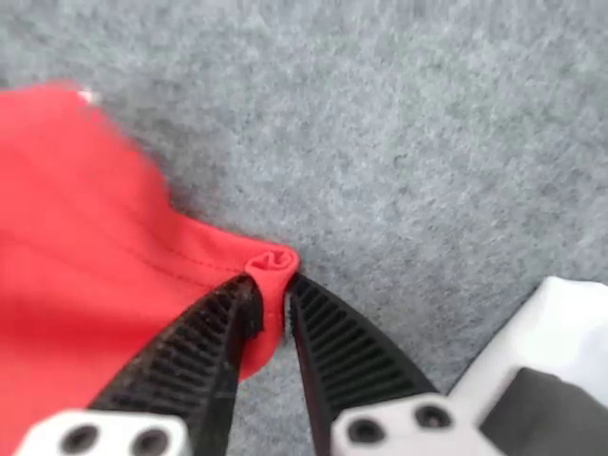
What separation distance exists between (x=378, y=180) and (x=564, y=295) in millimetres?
61

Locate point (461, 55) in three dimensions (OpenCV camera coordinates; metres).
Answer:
(0.040, -0.041, 0.107)

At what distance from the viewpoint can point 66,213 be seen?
10.7 centimetres

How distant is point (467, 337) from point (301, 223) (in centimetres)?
6.2

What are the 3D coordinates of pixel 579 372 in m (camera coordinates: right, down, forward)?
(0.075, 0.040, 0.116)

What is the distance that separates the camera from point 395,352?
89 millimetres

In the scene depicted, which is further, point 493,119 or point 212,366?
point 493,119

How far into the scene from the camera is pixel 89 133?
0.105 meters

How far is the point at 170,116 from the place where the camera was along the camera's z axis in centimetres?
10.6

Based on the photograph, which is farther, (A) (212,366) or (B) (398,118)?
(B) (398,118)

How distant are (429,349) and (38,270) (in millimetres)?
111

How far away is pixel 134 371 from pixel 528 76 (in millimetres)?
114

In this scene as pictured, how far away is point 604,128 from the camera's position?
0.115m

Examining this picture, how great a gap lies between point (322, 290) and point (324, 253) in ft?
0.040

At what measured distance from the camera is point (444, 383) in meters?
0.134

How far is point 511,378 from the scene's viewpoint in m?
0.119

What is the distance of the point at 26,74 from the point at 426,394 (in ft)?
0.365

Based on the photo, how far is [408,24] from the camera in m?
0.104

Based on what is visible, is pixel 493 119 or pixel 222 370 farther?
pixel 493 119

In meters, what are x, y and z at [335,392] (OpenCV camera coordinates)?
(0.007, 0.032, 0.082)

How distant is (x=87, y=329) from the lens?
115 mm
